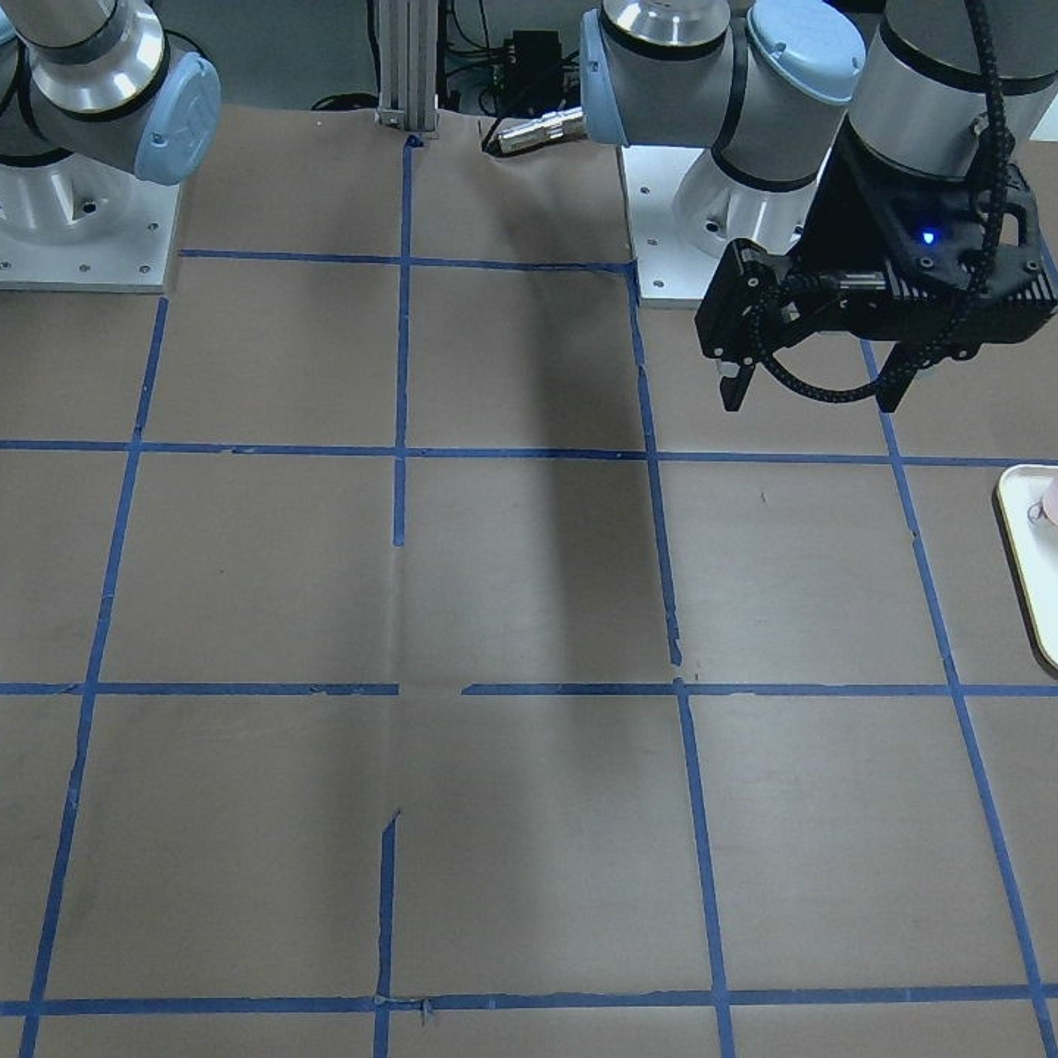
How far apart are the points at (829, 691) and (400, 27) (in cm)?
80.1
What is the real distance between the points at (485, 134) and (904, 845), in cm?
87.0
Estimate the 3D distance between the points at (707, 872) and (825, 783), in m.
0.125
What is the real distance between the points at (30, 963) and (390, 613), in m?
0.375
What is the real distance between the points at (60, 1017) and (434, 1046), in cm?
26.3
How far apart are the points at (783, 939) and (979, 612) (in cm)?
35.0
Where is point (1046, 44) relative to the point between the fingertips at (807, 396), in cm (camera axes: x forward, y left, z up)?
-20.8, -2.4, 10.4
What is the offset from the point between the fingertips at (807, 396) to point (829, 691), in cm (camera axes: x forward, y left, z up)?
27.3, -10.6, -21.3
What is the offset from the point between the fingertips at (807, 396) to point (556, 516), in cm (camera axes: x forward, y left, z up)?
34.7, 12.0, -6.3
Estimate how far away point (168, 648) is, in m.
0.864
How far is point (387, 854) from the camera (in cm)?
78.6
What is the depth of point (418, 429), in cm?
98.5
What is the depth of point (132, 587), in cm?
89.3
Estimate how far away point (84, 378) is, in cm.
99.5
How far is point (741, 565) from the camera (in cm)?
93.2
